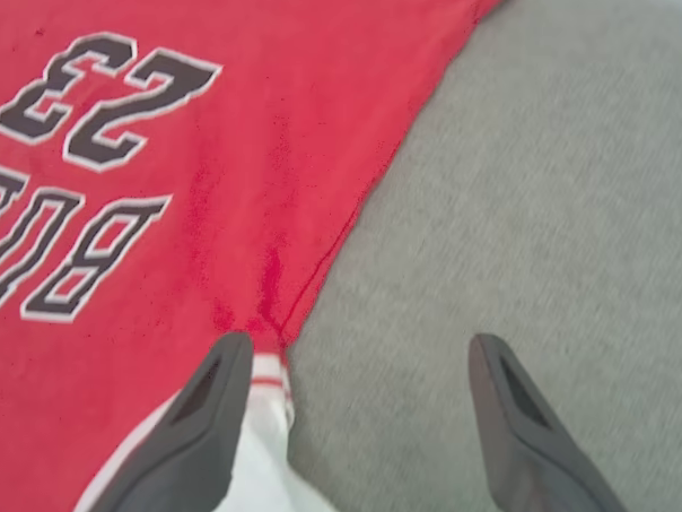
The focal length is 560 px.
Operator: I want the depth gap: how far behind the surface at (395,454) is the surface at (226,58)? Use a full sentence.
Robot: Depth-wise, the surface at (226,58) exceeds the surface at (395,454) by 10.6 cm.
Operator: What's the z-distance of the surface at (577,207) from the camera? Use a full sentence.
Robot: The surface at (577,207) lies at roughly 23.1 cm from the camera.
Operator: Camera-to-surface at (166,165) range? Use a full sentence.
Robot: The z-distance from the camera to the surface at (166,165) is 26.2 cm.
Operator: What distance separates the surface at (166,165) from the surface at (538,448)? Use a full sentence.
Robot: From the surface at (166,165) to the surface at (538,448) it is 22.2 cm.
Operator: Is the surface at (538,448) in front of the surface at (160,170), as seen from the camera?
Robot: Yes
